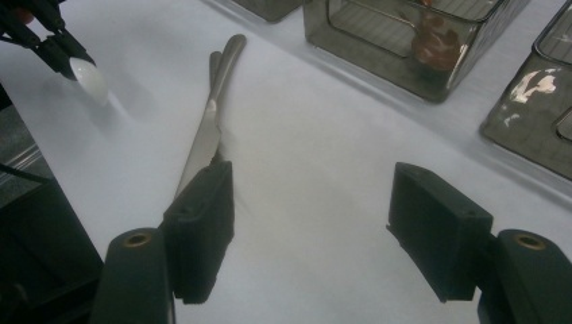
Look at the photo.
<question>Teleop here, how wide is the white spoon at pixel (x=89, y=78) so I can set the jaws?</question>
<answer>2.1 centimetres</answer>
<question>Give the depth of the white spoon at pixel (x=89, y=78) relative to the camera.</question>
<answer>26.7 centimetres</answer>
